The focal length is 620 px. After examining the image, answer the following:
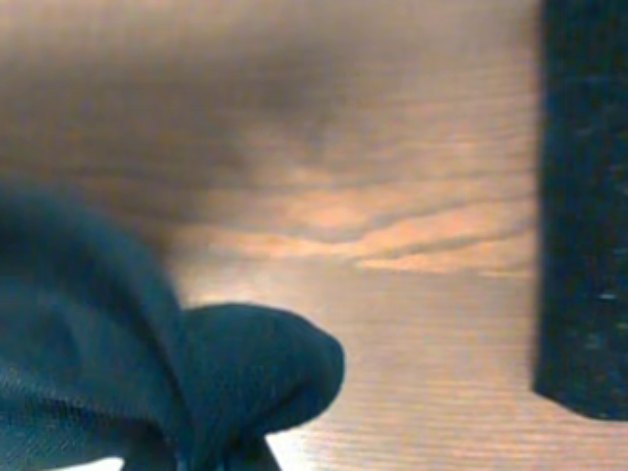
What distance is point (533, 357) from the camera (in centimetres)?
42.3

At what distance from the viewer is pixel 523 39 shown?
0.441m

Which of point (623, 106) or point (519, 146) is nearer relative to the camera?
point (623, 106)

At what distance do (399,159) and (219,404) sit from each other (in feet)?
1.185

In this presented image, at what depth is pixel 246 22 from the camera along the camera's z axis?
1.441 ft

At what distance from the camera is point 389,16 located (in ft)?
1.447

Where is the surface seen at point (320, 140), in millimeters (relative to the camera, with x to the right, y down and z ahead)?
(3, -65, 433)

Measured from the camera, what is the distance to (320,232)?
428 millimetres

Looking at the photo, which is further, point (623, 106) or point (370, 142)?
point (370, 142)

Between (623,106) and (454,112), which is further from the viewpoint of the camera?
(454,112)

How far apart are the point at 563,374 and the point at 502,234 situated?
0.094m

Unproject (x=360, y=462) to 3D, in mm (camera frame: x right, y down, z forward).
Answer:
(28, 146, 417)

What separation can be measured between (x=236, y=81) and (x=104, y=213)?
13.3cm

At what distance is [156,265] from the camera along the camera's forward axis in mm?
425

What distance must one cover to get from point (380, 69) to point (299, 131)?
0.069m

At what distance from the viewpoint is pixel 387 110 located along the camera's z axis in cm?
43.6

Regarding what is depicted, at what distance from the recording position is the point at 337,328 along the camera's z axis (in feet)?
1.388

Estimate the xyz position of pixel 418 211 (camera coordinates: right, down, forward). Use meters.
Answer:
(0.067, -0.016, 0.430)

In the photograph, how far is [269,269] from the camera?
0.426 meters

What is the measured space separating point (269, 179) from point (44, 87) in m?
0.182

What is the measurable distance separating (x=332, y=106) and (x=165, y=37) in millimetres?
131
